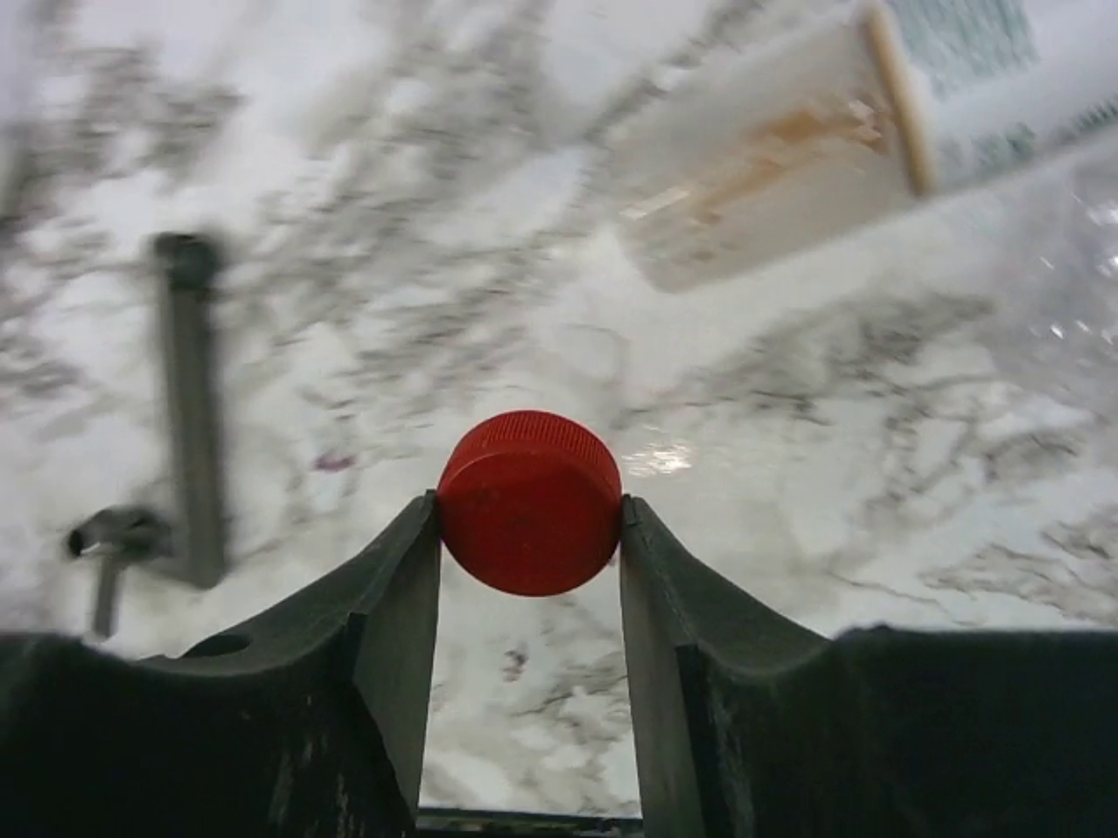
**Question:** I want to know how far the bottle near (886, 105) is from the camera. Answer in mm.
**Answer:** Approx. 169 mm

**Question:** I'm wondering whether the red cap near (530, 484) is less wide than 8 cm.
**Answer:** Yes

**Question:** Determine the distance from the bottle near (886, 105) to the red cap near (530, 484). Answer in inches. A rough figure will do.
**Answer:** Approx. 5 in

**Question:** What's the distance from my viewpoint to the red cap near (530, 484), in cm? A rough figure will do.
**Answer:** Approx. 14 cm

